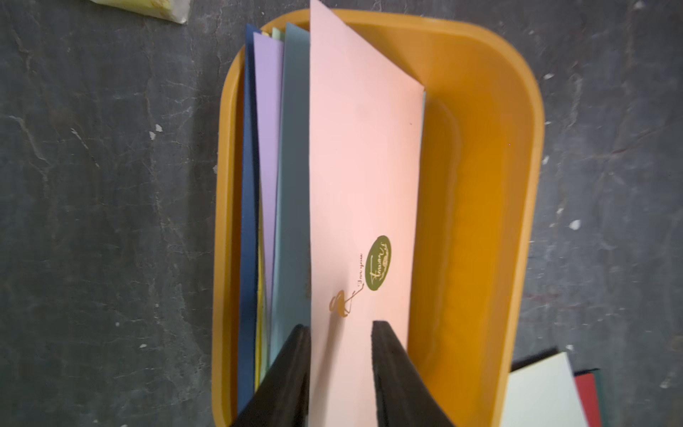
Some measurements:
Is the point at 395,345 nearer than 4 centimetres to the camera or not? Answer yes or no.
no

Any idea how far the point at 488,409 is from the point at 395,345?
9.7 centimetres

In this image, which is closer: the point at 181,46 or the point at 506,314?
the point at 506,314

